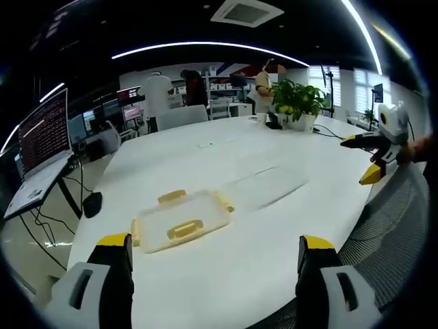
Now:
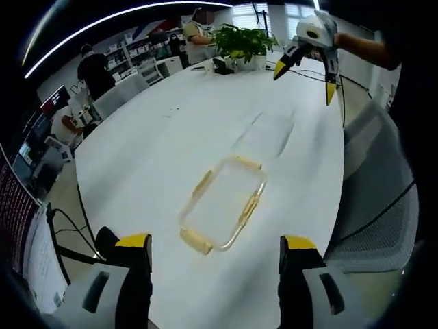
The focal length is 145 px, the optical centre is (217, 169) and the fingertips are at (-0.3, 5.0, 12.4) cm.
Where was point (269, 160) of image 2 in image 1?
[247, 208]
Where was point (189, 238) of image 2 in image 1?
[133, 227]
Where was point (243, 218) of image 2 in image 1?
[174, 236]
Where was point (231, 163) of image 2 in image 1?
[209, 196]
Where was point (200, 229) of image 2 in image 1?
[145, 229]
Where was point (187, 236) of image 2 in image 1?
[133, 225]
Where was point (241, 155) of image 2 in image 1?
[222, 192]
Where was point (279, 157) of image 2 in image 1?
[258, 210]
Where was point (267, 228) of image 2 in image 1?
[194, 258]
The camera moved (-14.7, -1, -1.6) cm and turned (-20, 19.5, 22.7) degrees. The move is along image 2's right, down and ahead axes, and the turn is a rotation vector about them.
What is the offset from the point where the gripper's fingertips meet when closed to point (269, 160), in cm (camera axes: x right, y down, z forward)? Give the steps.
Match in image 1: (247, 208)
Lens distortion: small
Without the rotation = (247, 208) rotated by (20, -19.5, -22.7) degrees = (200, 153)
Parallax in x = 200 − 269 = -69 px
Pixels from centre = 200 − 217 = -17 px
Depth = (focal length × move right − pixels from centre × move ahead) / parallax = (145 × (-14.7) − (-17) × (-1.6)) / (-69) = (-2131.5 − 27.2) / (-69) = -2158.7 / (-69) = 31.3 cm
Right of the camera ≈ 11.9 cm
Down from the camera ≈ -2.1 cm
Offset = (right, down, depth) − fingertips = (11.9, -2.1, 31.3) − (-0.3, 5.0, 12.4) = (12.2, -7.1, 18.9) cm
Is that point where the fingertips would close? no
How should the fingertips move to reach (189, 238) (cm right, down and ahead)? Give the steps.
Match in image 1: (133, 227)
Lens distortion: too large to triangulate
Depth by eye ≈ 22.4 cm
Right of the camera ≈ -4.6 cm
Down from the camera ≈ 11.7 cm
Offset = (right, down, depth) − fingertips = (-4.6, 11.7, 22.4) − (-0.3, 5.0, 12.4) = (-4.3, 6.7, 10.0) cm
Is that point where the fingertips would close? no
